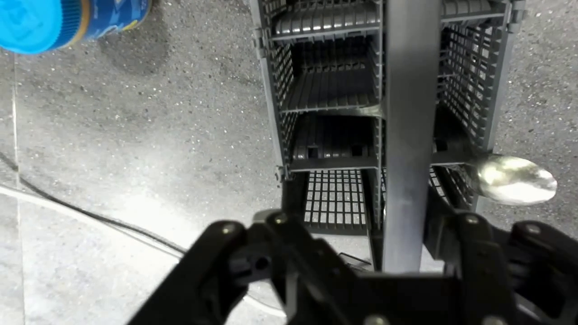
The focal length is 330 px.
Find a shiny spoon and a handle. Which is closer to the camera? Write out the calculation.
Shiny spoon: pixel (517, 179), depth ≈ 21.0 cm
Handle: pixel (409, 135), depth ≈ 12.4 cm
Compare the depths: 12.4 < 21.0
Closer: handle
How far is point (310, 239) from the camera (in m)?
0.103
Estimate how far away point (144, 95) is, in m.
0.376
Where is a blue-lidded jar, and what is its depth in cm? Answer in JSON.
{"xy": [31, 22], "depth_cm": 21.7}
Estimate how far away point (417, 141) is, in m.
0.124
